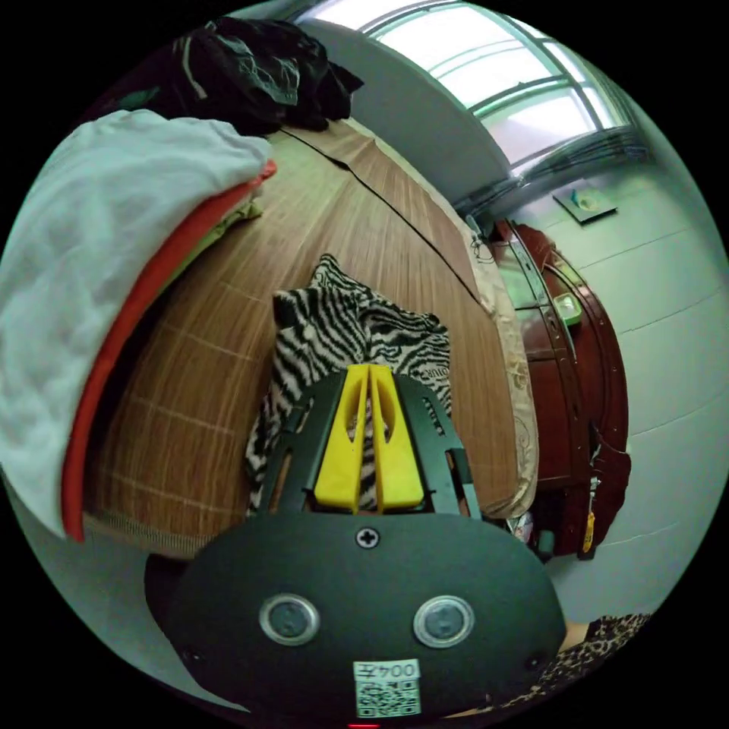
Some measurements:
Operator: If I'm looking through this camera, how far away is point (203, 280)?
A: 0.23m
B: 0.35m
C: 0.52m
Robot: A: 0.23m
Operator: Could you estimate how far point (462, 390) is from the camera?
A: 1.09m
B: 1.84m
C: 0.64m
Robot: C: 0.64m
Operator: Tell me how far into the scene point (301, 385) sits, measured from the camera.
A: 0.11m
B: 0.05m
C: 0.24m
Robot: C: 0.24m
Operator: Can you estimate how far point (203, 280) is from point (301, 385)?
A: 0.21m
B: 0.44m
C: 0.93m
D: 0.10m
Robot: A: 0.21m
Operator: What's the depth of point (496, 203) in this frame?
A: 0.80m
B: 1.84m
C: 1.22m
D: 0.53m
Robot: B: 1.84m
